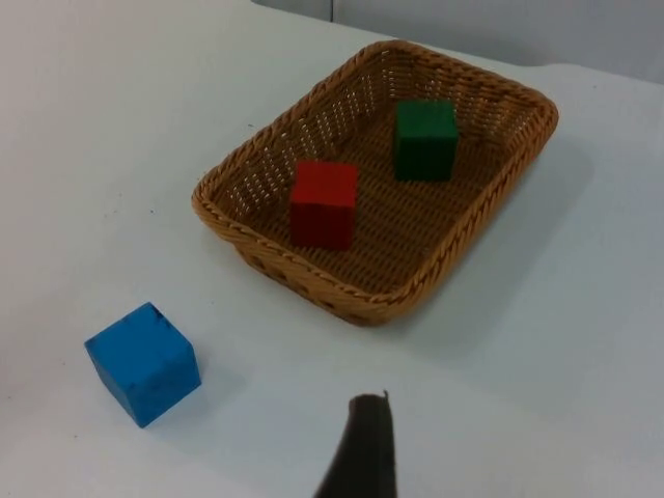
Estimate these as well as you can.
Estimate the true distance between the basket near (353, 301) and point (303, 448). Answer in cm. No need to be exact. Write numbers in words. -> Ten centimetres
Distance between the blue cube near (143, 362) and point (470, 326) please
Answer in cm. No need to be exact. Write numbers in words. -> Twenty-four centimetres
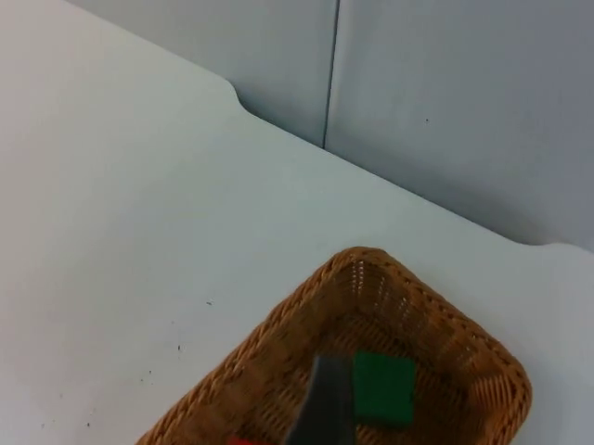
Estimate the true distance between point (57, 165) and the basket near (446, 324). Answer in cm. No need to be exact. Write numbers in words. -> Forty-four centimetres
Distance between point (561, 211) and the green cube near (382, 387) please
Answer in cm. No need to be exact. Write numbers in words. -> Twenty-six centimetres
